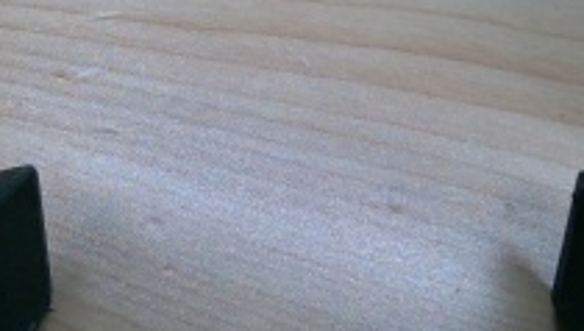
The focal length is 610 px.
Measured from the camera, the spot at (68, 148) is 11.0 cm away.
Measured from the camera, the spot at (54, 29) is 12.2 cm away.
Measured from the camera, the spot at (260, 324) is 9.7 cm away.
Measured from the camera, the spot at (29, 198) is 8.0 cm away.
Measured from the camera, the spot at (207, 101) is 11.6 cm away.
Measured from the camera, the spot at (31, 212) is 8.1 cm away.
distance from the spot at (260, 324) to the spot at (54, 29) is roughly 7.4 cm
